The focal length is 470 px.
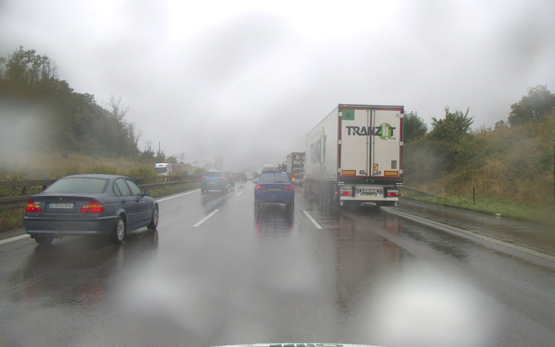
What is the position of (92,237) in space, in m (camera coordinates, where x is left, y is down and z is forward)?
(3.52, 1.18, 8.66)

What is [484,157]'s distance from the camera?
31.7 meters

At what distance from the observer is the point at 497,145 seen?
32.0 metres

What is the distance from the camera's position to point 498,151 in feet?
103

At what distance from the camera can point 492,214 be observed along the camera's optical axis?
18730 mm

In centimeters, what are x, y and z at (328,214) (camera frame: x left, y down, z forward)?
(-181, 164, 1813)

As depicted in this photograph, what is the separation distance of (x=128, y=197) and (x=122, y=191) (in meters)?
0.15

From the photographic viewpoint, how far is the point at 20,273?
838 cm

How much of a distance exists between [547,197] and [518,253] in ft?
46.3

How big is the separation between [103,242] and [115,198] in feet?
2.63

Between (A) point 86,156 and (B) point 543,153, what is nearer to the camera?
(A) point 86,156

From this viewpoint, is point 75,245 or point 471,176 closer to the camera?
point 75,245

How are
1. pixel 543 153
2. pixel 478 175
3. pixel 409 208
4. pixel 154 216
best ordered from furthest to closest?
pixel 478 175
pixel 543 153
pixel 409 208
pixel 154 216

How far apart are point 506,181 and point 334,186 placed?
12937 millimetres

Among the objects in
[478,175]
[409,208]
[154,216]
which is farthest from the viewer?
[478,175]

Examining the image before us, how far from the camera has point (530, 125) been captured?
31690 mm

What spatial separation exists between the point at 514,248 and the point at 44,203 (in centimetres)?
938

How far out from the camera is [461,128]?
3687 centimetres

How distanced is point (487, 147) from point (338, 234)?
19628 millimetres

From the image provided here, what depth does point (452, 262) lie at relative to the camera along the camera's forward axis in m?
8.16

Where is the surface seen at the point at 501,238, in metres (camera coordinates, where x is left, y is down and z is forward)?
(-5.23, 1.55, 11.14)

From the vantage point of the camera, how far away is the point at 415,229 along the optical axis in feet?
58.6

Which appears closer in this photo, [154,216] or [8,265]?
[8,265]
